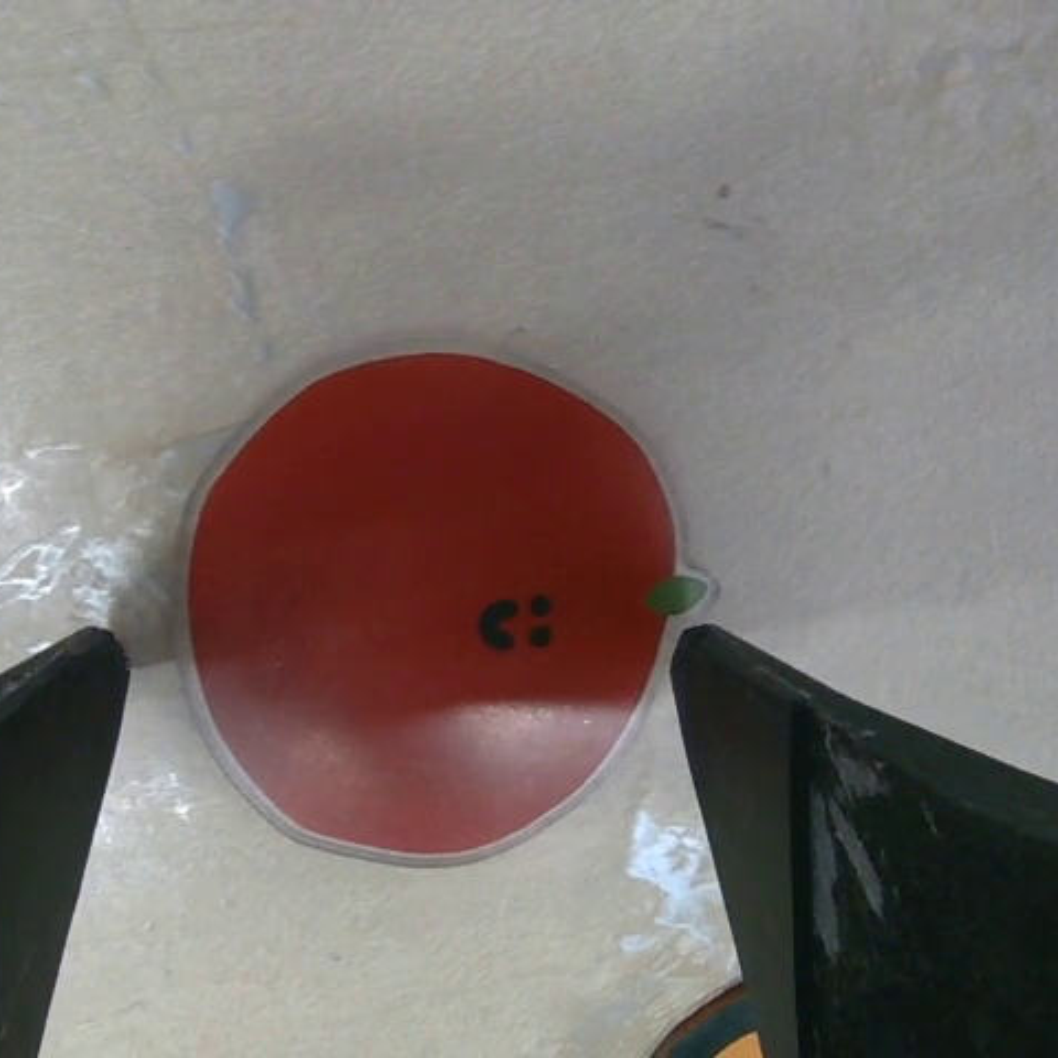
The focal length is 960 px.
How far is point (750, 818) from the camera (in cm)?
11.9
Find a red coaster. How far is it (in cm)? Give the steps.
Position in the image: (433, 534)
Edges: (189, 564), (657, 648)
Apparent size = √((657 - 189)² + (648 - 564)²) = 475 px
Real size ≈ 7.6 cm
Distance = focal length × real size / apparent size = 960 × 7.6 / 475 = 15.4 cm
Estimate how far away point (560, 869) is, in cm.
17.1
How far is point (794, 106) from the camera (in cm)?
13.3
